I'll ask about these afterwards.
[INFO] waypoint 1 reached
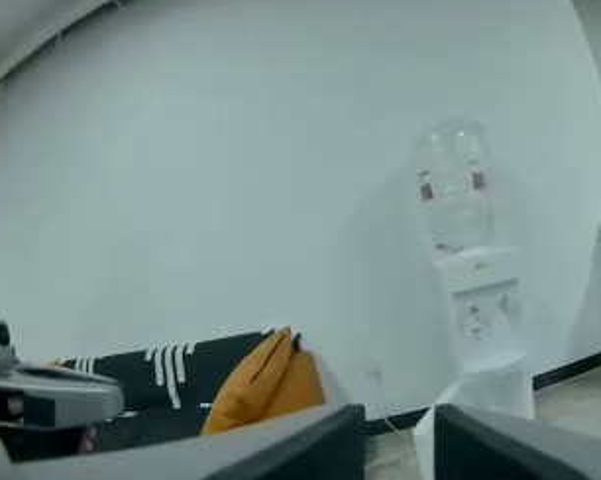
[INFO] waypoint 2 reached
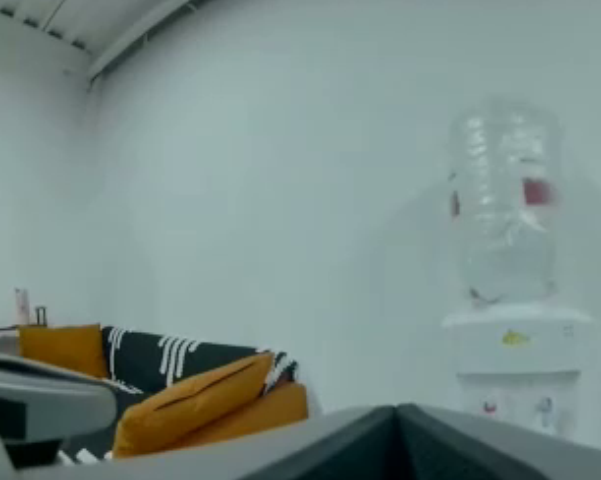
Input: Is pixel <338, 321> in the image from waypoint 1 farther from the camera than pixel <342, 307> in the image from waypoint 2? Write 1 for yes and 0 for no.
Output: 1
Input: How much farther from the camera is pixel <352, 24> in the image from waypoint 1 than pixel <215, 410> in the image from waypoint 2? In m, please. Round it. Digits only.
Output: 0.6
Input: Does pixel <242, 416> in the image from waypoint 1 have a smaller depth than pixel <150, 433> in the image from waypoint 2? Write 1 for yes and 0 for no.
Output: 0
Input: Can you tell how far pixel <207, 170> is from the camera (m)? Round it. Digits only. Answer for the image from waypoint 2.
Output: 1.5
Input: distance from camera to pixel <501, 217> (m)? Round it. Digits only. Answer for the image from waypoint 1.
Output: 1.2
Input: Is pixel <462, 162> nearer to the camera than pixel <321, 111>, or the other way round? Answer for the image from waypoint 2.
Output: pixel <462, 162>
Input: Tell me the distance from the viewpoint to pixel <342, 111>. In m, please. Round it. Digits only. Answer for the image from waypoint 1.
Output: 1.3
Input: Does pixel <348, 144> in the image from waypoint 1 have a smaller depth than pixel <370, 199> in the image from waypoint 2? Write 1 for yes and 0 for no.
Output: 0
